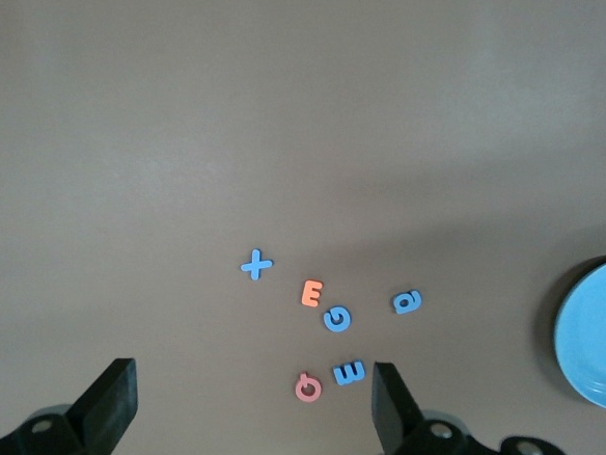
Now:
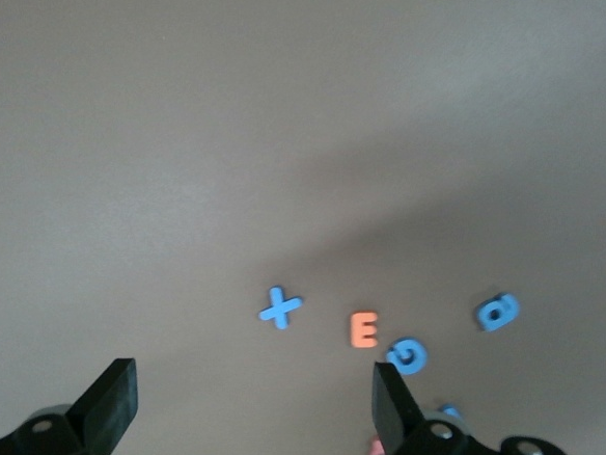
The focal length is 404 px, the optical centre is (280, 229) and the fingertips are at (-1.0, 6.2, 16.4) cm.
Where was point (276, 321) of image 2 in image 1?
[252, 273]
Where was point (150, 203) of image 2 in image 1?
[181, 169]
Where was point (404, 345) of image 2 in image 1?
[337, 310]
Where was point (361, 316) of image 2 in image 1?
[312, 283]
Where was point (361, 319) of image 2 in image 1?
[312, 285]
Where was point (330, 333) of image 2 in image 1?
[288, 291]
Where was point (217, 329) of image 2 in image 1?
[208, 271]
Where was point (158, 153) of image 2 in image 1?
[194, 135]
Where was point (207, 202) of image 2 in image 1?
[222, 178]
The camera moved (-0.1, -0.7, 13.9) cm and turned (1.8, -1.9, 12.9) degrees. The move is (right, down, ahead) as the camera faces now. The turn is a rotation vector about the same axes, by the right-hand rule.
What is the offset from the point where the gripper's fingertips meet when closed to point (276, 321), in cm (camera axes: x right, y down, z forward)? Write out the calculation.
Same point in image 1: (252, 273)
Lens distortion: small
Corrected for the turn = (252, 273) rotated by (-1.8, 1.9, -12.9) degrees = (277, 289)
Parallax in y = 289 − 321 = -32 px
Pixels from centre = 289 − 229 = 60 px
Depth = (focal length × move down − pixels from centre × move ahead) ÷ parallax = (404 × (-0.7) − 60 × 13.9) ÷ (-32) = (-282.8 − 834) ÷ (-32) = -1116.8 ÷ (-32) = 34.9 cm
Right of the camera = (x − centre x) × depth ÷ focal length = (276 − 280) × 34.9 ÷ 404 = -0.3 cm
Down from the camera = (y − centre y) × depth ÷ focal length = (321 − 229) × 34.9 ÷ 404 = 7.9 cm
From the fingertips = (right, down, depth) − fingertips = (-0.3, 7.9, 34.9) − (-1.0, 6.2, 16.4) = (0.7, 1.7, 18.5) cm
Between the fingers? no
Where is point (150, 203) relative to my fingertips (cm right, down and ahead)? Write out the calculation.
Same point in image 1: (181, 169)
Lens distortion: small
Corrected for the turn = (181, 169) rotated by (-1.8, 1.9, -12.9) degrees = (186, 204)
Parallax in x = 186 − 150 = 36 px
Pixels from centre = 186 − 280 = -94 px
Depth = (focal length × move right − pixels from centre × move ahead) ÷ parallax = (404 × (-0.1) − (-94) × 13.9) ÷ 36 = (-40.4 − (-1306.6)) ÷ 36 = 1266.2 ÷ 36 = 35.2 cm
Right of the camera = (x − centre x) × depth ÷ focal length = (150 − 280) × 35.2 ÷ 404 = -11.3 cm
Down from the camera = (y − centre y) × depth ÷ focal length = (203 − 229) × 35.2 ÷ 404 = -2.3 cm
From the fingertips = (right, down, depth) − fingertips = (-11.3, -2.3, 35.2) − (-1.0, 6.2, 16.4) = (-10.3, -8.5, 18.8) cm
Between the fingers? no
